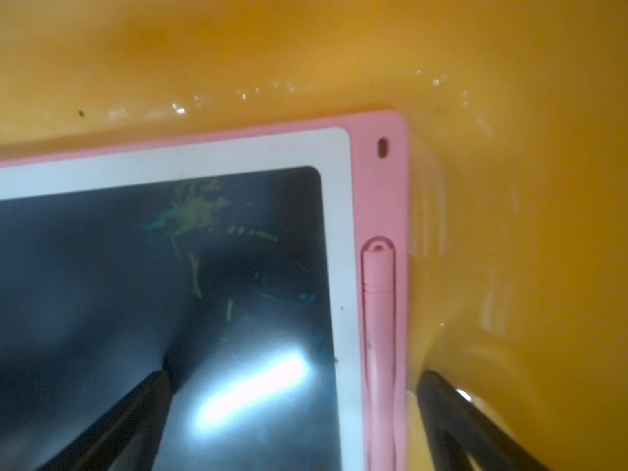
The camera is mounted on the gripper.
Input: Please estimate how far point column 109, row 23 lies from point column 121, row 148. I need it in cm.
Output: 2.9 centimeters
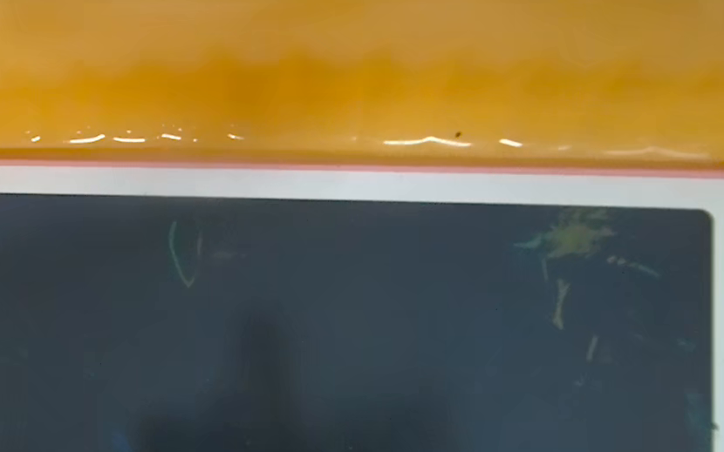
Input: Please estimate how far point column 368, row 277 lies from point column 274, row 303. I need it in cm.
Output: 3.0 centimeters
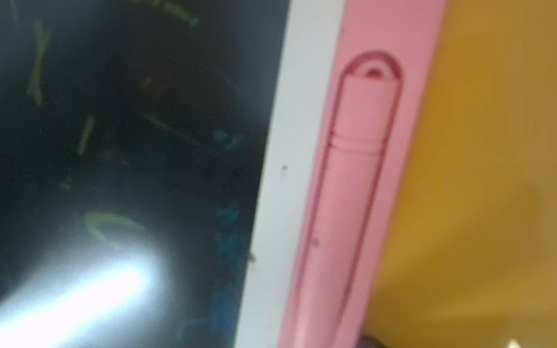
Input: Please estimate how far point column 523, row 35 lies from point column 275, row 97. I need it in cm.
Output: 3.7 centimeters
